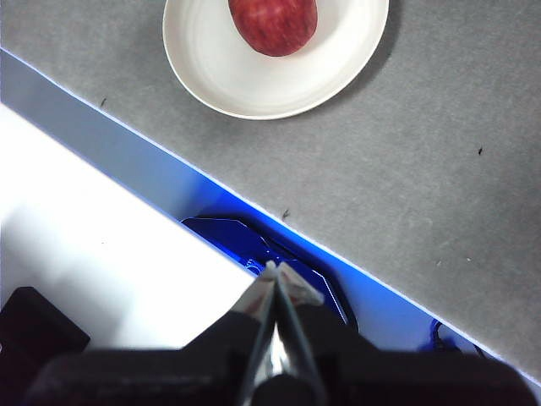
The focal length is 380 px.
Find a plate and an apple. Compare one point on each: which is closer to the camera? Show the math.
Plate: at (245, 84), depth: about 35.7 cm
Apple: at (276, 27), depth: about 30.0 cm
Depths: 30.0 < 35.7
Closer to the camera: apple
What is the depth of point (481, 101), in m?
0.312
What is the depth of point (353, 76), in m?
0.316
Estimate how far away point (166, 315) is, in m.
0.343
